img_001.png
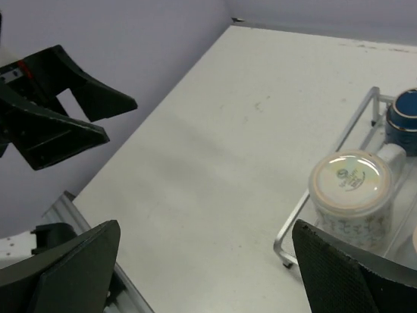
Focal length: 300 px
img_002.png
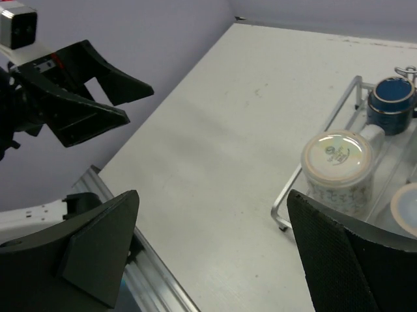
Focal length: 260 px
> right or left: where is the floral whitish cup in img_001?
right
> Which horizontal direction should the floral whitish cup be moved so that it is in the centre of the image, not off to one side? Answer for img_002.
left
